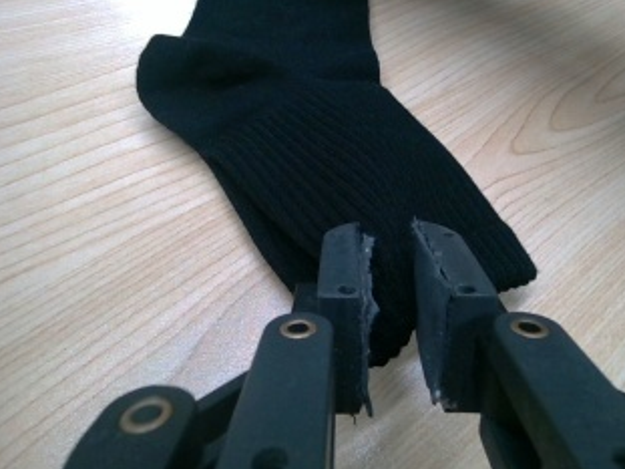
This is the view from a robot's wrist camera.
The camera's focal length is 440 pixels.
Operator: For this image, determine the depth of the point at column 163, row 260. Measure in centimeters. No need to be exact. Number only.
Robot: 13
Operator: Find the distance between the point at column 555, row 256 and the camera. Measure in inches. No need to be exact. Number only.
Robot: 6
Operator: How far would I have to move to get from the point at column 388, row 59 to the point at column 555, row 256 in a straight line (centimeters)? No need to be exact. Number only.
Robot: 12
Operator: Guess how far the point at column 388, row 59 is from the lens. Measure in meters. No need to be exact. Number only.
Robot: 0.21
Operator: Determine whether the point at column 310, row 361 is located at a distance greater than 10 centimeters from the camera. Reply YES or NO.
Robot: NO
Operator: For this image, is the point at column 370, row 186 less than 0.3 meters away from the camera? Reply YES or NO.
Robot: YES
